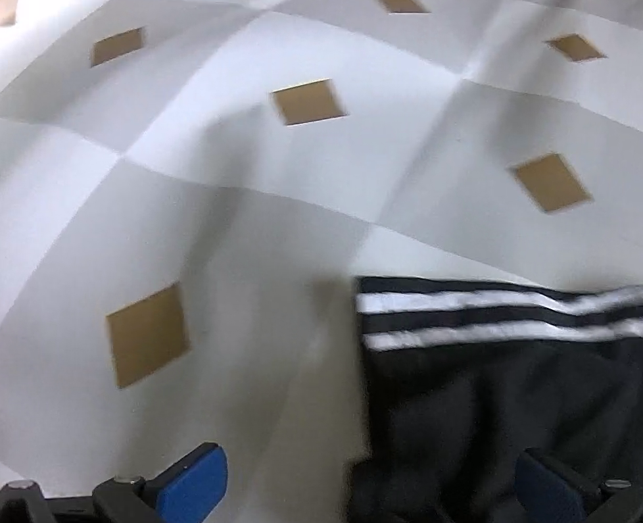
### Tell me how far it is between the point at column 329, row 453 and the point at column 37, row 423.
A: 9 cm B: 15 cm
B

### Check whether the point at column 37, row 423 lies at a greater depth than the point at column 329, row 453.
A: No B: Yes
B

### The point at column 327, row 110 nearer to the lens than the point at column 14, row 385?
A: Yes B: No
B

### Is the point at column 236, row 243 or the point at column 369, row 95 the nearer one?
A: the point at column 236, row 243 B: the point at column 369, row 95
A

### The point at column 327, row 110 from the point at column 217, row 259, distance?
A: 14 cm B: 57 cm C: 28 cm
A

